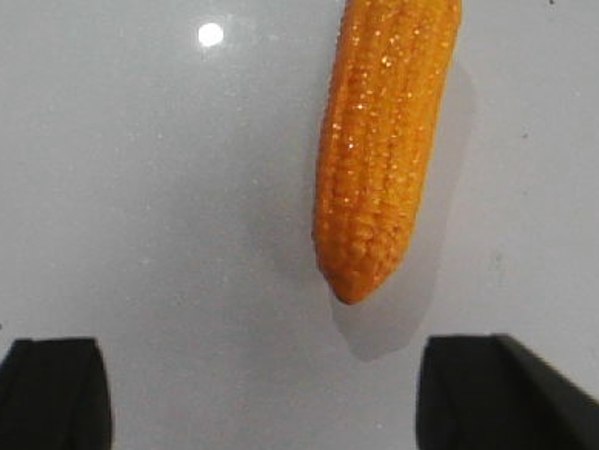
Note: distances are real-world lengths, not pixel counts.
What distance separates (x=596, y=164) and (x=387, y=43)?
0.327 feet

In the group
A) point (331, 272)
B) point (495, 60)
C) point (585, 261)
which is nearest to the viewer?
point (331, 272)

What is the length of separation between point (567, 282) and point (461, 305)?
4.1 centimetres

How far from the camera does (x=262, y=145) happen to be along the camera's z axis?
324mm

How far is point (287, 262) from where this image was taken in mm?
308

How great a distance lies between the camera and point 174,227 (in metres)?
0.315

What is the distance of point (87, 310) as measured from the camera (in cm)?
30.5

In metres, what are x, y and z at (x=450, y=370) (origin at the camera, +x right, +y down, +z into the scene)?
(0.020, 0.019, 0.104)

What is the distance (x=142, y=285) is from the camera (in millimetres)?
308

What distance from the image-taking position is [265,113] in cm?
32.8

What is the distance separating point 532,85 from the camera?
0.326 metres

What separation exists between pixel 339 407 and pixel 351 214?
7.4cm

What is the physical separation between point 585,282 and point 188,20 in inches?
7.95

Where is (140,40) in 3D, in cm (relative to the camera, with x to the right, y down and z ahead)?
(-7.3, -8.5, 34.2)

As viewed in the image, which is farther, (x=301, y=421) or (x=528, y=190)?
(x=528, y=190)

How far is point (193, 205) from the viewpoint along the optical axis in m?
0.317

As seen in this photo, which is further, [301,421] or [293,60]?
[293,60]

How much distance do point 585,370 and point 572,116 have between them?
103 millimetres

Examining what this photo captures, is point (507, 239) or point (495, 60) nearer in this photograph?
point (507, 239)

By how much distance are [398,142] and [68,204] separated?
14.2 centimetres

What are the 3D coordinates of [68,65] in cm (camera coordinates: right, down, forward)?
(-10.6, -7.3, 33.9)

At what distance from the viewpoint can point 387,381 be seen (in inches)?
11.55

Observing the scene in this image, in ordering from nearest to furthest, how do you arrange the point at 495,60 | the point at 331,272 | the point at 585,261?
the point at 331,272
the point at 585,261
the point at 495,60
